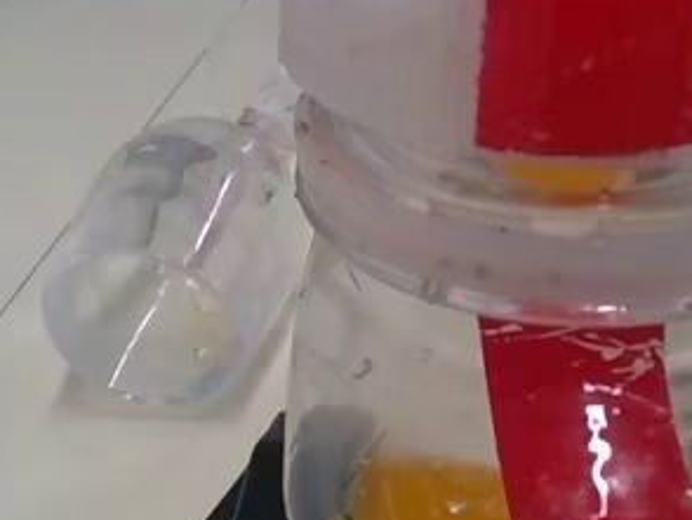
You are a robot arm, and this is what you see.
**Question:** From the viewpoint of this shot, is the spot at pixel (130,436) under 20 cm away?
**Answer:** no

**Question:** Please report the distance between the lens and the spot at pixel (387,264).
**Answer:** Roughly 6.1 cm from the viewpoint.

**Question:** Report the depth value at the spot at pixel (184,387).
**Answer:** 28.6 cm from the camera.

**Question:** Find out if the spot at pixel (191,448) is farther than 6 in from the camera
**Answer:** yes

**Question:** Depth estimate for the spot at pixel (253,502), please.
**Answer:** Estimated at 7.1 cm.

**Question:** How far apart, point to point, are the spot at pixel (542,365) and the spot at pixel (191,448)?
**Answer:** Roughly 21.9 cm.

